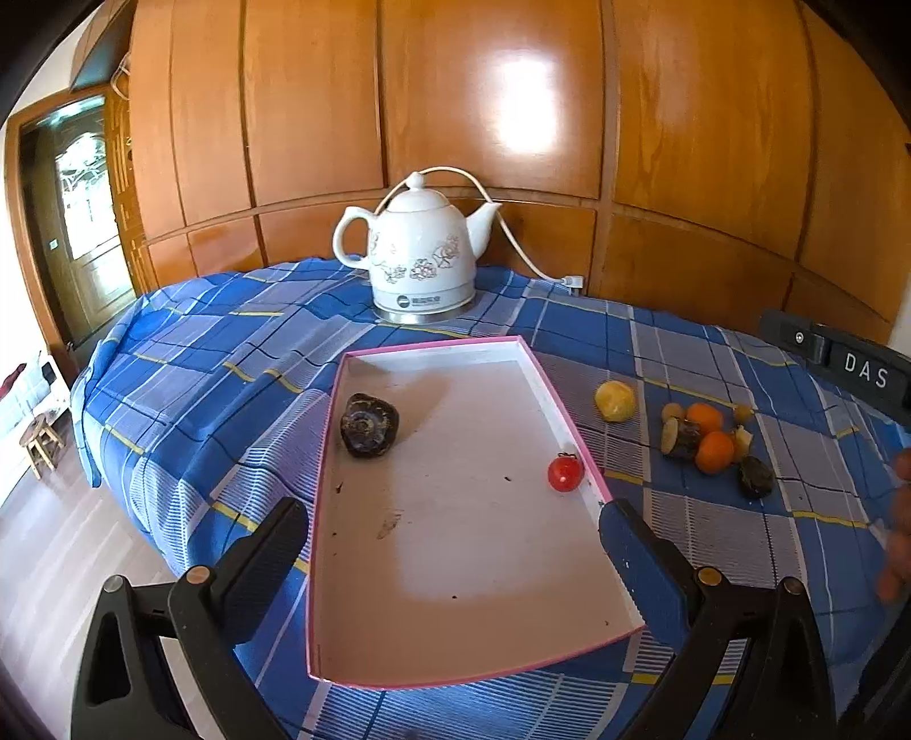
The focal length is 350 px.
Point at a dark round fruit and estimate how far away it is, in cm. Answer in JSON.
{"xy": [369, 426], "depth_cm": 26.8}
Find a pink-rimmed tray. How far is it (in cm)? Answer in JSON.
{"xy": [455, 569], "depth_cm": 20.1}
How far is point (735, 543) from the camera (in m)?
0.19
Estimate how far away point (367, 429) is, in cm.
26.7
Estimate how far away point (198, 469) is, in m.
0.24
